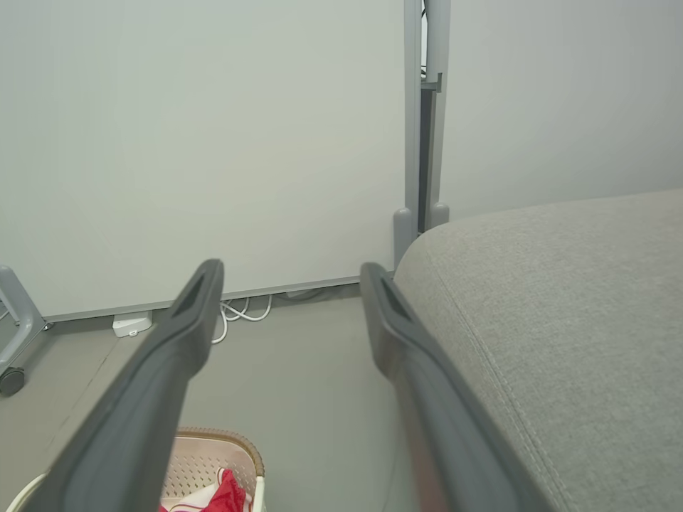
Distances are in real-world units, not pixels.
straight-line distance the point at (411, 286) to the point at (631, 18): 65.3 cm.
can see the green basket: N.
the basket near (212, 456) depth (from camera): 45.5 cm.
